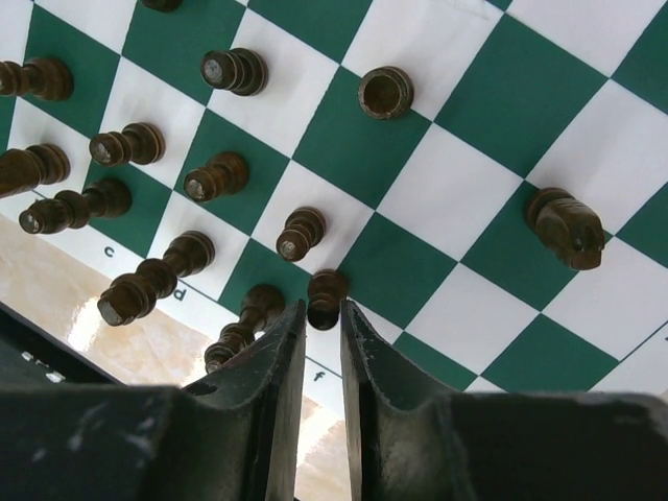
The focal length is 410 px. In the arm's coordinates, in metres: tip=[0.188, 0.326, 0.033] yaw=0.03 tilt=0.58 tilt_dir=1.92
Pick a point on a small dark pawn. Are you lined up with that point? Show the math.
Small dark pawn: pixel (140, 143)
Where the gripper would land: (323, 309)
Gap right in the picture ≈ -0.071 m
Gap up in the picture ≈ 0.057 m
Picture right, in the arm's axes = (cos(yaw), sin(yaw)) = (cos(0.03), sin(0.03)) = (1.000, 0.030)
Picture up, in the arm's axes = (-sin(yaw), cos(yaw)) = (-0.030, 1.000)
Move = gap right × picture right + gap up × picture up = -0.071 × (1.000, 0.030) + 0.057 × (-0.030, 1.000) = (-0.073, 0.055) m
New position = tip + move = (0.188, 0.326) + (-0.073, 0.055) = (0.115, 0.381) m
Distance to move = √((-0.073)² + 0.055²) = 0.091 m
Lined up (within 0.02 m)? 0.091 ≥ 0.02, so no
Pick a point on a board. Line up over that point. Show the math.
Board: pixel (539, 94)
Where the gripper would land: (323, 309)
Gap right in the picture ≈ 0.065 m
Gap up in the picture ≈ 0.075 m
Picture right, in the arm's axes = (cos(yaw), sin(yaw)) = (cos(0.03), sin(0.03)) = (1.000, 0.030)
Picture up, in the arm's axes = (-sin(yaw), cos(yaw)) = (-0.030, 1.000)
Move = gap right × picture right + gap up × picture up = 0.065 × (1.000, 0.030) + 0.075 × (-0.030, 1.000) = (0.063, 0.077) m
New position = tip + move = (0.188, 0.326) + (0.063, 0.077) = (0.251, 0.403) m
Distance to move = √(0.063² + 0.077²) = 0.099 m
Lined up to begin with (within 0.02 m)? 0.099 ≥ 0.02, so no
